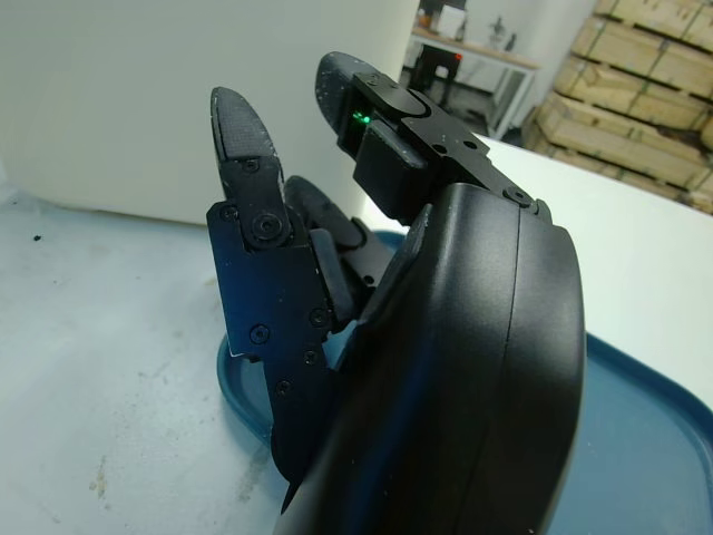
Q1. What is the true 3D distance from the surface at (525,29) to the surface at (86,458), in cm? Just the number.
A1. 403.4

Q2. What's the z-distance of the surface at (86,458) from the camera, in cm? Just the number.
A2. 11.7

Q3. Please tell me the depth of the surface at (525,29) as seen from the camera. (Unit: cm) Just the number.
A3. 302.1

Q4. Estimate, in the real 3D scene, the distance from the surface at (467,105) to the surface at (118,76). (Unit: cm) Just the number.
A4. 396.4

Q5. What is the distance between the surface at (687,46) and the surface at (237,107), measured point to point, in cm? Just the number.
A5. 354.8

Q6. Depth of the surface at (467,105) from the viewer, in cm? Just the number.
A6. 352.2

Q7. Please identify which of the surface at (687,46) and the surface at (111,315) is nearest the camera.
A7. surface at (111,315)

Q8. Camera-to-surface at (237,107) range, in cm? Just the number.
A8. 8.9

